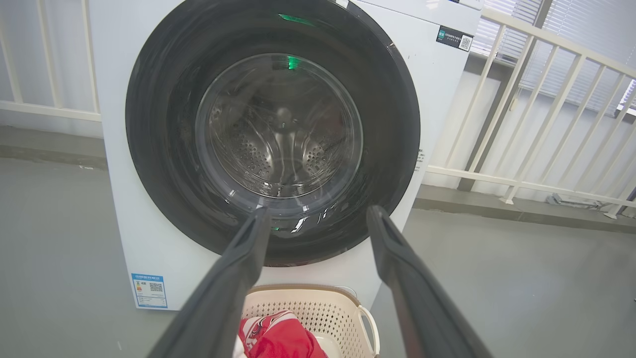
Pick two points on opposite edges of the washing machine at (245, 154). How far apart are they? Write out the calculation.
Actual size ≈ 61.4 cm
Edges: (107, 154), (430, 154)
Size in the image = 430 − 107 = 323 px
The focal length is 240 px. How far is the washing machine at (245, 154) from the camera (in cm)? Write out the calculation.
Depth = focal length × actual size / size in the image = 240 × 61.4 / 323 = 45.6 cm
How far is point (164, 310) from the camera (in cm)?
61.7
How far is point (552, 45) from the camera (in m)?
1.350
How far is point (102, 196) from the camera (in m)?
1.018
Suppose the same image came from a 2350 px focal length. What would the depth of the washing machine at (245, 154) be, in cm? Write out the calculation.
Depth = focal length × actual size / size in the image = 2350 × 61.4 / 323 = 446.7 cm
